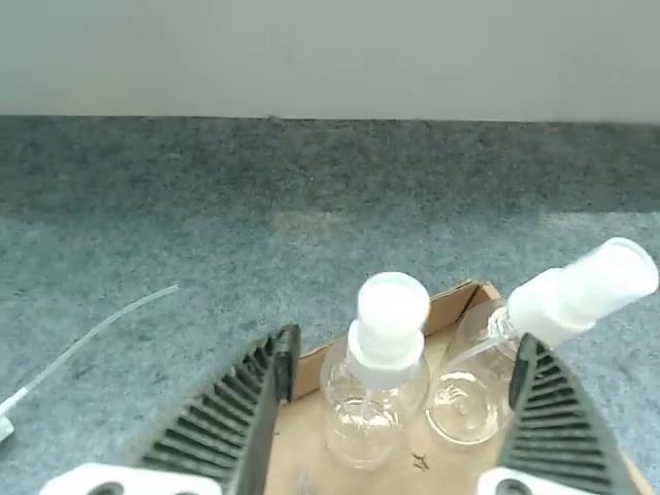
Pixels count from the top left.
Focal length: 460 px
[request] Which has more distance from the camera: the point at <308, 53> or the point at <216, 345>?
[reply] the point at <308, 53>
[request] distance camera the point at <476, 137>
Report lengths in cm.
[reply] 37.1 cm
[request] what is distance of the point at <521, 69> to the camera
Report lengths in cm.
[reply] 34.2 cm
